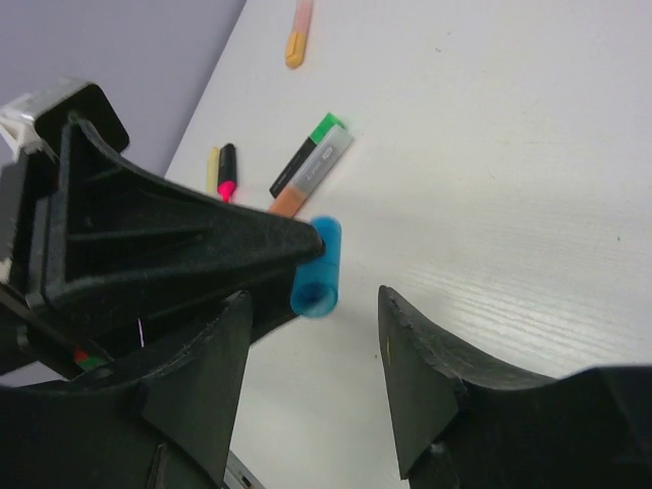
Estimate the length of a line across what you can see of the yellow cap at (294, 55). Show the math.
True span ≈ 4.5 cm
Edges: (292, 68), (298, 32)
Span in pixels = √((298 − 292)² + (68 − 32)²) = 36 px
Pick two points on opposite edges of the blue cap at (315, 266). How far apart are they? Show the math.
True span ≈ 1.4 cm
Edges: (299, 265), (338, 268)
Span in pixels = √((338 − 299)² + (268 − 265)²) = 39 px
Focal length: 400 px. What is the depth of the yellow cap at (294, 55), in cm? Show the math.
Depth = focal length × true span / span in pixels = 400 × 4.5 / 36 = 50.0 cm
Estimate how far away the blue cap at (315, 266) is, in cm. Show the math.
Depth = focal length × true span / span in pixels = 400 × 1.4 / 39 = 14.4 cm
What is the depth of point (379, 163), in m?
0.360
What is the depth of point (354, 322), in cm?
31.7
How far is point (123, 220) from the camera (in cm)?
14.6
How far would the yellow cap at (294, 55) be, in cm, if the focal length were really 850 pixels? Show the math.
Depth = focal length × true span / span in pixels = 850 × 4.5 / 36 = 106.2 cm
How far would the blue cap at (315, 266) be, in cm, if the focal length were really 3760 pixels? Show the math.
Depth = focal length × true span / span in pixels = 3760 × 1.4 / 39 = 135.0 cm
